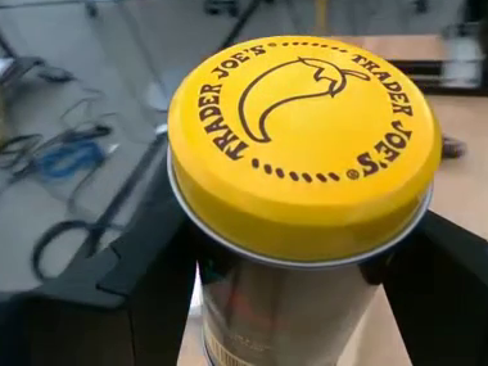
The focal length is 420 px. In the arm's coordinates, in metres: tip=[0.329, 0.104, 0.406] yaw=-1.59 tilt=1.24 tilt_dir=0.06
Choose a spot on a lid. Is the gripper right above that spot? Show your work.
Lid: pixel (305, 132)
Going straight down, the gripper lands at: (290, 211)
Gap right in the picture ≈ 0.009 m
Gap up in the picture ≈ -0.019 m (measured in the arm's xy plane; from this camera angle, the point appears above the landing spot)
Picture right, in the arm's axes = (cos(yaw), sin(yaw)) = (cos(-1.59), sin(-1.59)) = (-0.019, -1.000)
Picture up, in the arm's axes = (-sin(yaw), cos(yaw)) = (1.000, -0.019)
Move = gap right × picture right + gap up × picture up = 0.009 × (-0.019, -1.000) + (-0.019) × (1.000, -0.019) = (-0.019, -0.009) m
New position = tip + move = (0.329, 0.104) + (-0.019, -0.009) = (0.310, 0.095) m
Distance to move = √((-0.019)² + (-0.009)²) = 0.021 m
Lined up (within 0.02 m)? 0.021 ≥ 0.02, so no
